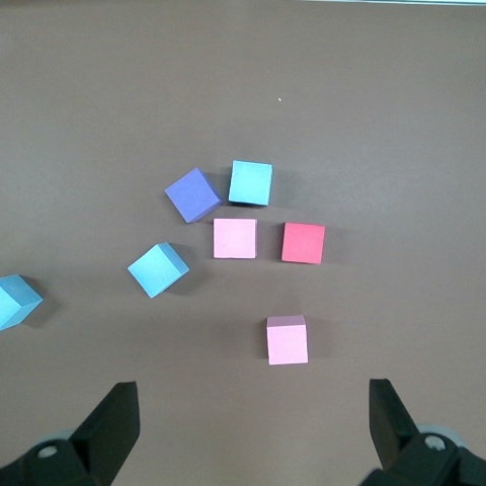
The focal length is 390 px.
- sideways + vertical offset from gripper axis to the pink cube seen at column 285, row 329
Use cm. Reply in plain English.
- The sideways and vertical offset from the gripper's axis to the pink cube seen at column 285, row 329 is 2.3 cm right and 12.2 cm down.
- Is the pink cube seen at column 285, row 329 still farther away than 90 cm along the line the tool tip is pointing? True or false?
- false
